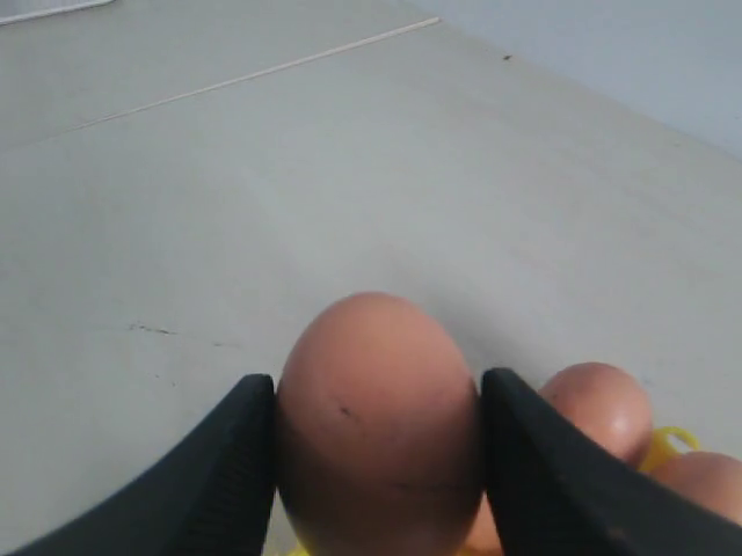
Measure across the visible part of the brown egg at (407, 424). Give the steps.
Physical size ~ 3.8 cm
Opposite edges: (277, 424), (478, 424)
Size in pixels = 478 - 277 = 201 px
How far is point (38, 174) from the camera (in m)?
0.447
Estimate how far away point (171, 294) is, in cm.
35.0
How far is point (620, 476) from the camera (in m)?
0.077
